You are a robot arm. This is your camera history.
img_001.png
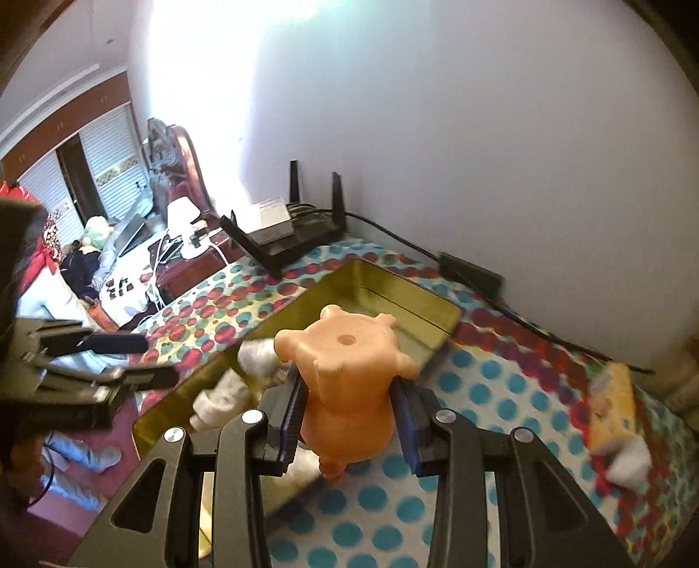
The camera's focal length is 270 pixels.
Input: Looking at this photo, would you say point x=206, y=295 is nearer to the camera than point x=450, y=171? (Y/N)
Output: N
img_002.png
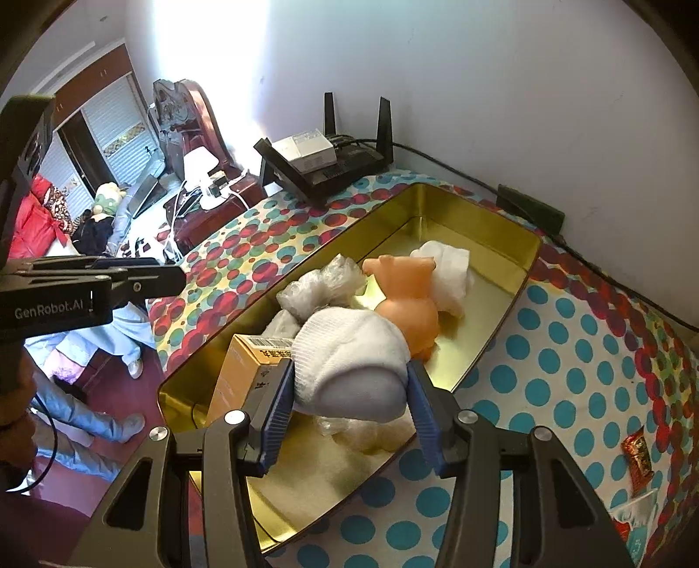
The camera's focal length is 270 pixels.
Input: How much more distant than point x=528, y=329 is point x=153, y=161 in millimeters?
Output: 1552
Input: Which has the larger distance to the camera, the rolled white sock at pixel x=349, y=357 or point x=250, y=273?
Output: point x=250, y=273
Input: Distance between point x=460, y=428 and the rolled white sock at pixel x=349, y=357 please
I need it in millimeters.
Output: 50
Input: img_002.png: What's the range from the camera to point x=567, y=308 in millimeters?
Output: 204
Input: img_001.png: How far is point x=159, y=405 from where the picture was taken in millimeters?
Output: 204
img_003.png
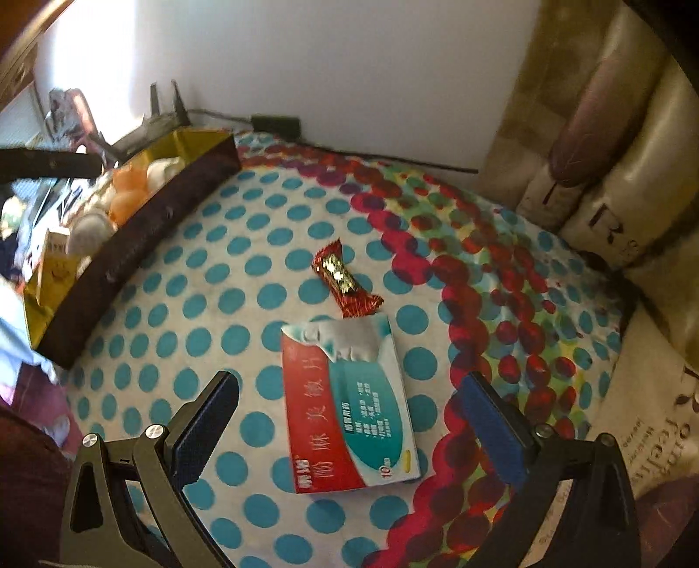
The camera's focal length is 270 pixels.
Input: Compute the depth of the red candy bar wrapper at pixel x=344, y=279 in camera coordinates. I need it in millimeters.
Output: 188
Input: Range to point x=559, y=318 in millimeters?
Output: 192
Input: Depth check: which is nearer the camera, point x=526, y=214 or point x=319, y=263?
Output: point x=319, y=263
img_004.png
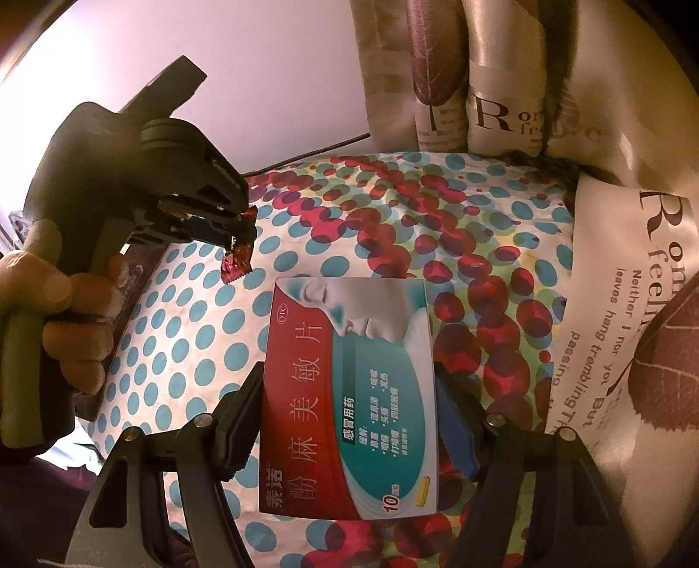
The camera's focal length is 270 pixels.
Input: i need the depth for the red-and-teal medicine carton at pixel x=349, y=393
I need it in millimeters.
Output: 100
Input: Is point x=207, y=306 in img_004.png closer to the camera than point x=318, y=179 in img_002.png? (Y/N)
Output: Y
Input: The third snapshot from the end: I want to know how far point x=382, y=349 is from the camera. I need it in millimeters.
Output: 108
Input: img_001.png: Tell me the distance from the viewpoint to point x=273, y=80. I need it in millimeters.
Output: 392
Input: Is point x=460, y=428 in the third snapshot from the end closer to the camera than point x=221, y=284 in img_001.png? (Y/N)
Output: Y
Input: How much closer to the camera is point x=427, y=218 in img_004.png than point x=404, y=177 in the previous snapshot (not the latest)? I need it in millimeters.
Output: 56
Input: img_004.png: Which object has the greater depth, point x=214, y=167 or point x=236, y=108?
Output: point x=236, y=108
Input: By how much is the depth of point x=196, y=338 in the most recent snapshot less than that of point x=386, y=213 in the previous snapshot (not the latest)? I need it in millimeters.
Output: 38
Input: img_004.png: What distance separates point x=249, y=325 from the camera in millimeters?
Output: 210
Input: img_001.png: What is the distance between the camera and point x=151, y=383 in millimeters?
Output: 129
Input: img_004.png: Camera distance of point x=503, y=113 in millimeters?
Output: 172
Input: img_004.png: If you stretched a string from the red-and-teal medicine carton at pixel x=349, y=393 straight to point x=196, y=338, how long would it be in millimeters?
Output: 182
